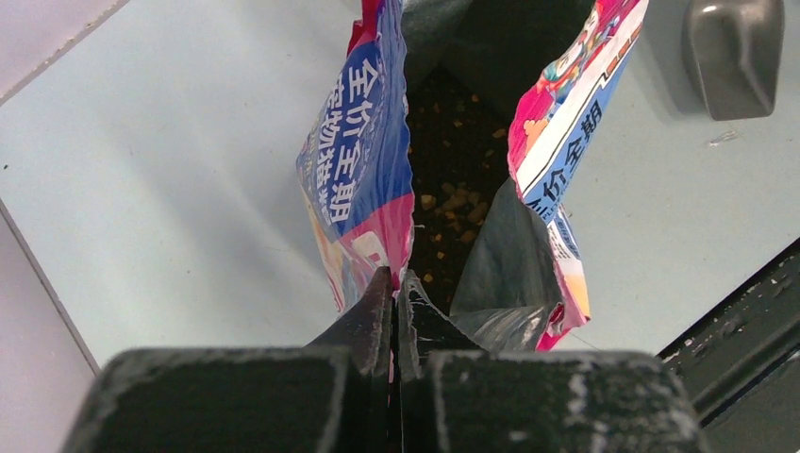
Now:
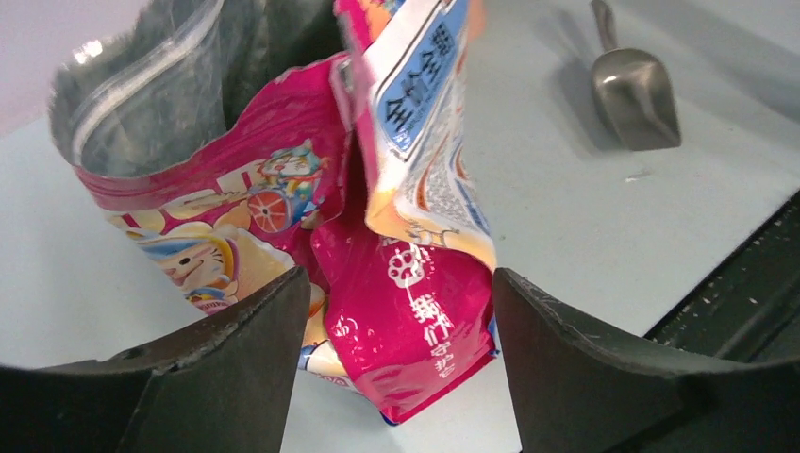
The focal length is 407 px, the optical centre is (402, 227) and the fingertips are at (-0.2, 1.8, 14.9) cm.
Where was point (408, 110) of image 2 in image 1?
[543, 207]
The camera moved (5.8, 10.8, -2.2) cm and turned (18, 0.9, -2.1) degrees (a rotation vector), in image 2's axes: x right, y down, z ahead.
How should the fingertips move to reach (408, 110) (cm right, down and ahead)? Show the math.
Same point in image 1: (543, 207)
Lens distortion: small
With the camera's turn undone = (543, 207) rotated by (-18, -0.9, 2.1) degrees = (539, 343)
Parallax in y = 343 - 110 = 233 px
Pixels from centre = 343 - 227 = 116 px
Depth = (focal length · move down - pixels from centre · move ahead) / parallax = (407 · 10.8 - 116 · (-2.2)) / 233 = (4395.6 - (-255.2)) / 233 = 4650.8 / 233 = 20.0 cm
Right of the camera = (x - centre x) · depth / focal length = (408 - 402) · 20.0 / 407 = 0.3 cm
Down from the camera = (y - centre y) · depth / focal length = (110 - 227) · 20.0 / 407 = -5.7 cm
From the fingertips = (right, down, depth) - fingertips = (0.3, -5.7, 20.0) - (-0.2, 1.8, 14.9) = (0.5, -7.5, 5.1) cm
Between the fingers? no
